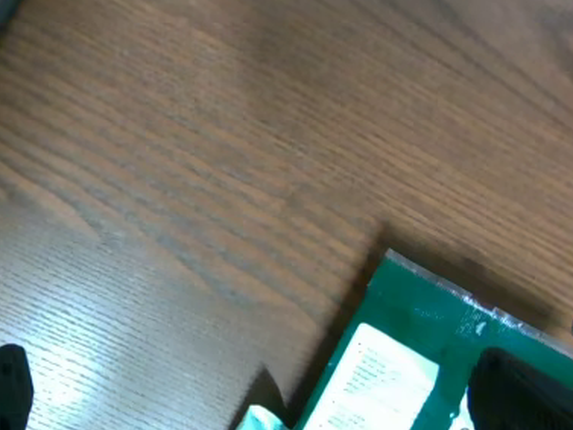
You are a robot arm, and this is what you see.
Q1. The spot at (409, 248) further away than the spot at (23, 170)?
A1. yep

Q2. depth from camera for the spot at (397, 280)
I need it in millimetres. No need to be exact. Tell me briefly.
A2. Around 296 mm.

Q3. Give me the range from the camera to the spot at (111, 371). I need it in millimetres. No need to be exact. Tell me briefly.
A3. Roughly 299 mm.

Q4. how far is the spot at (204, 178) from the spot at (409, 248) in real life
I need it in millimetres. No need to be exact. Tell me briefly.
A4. roughly 139 mm

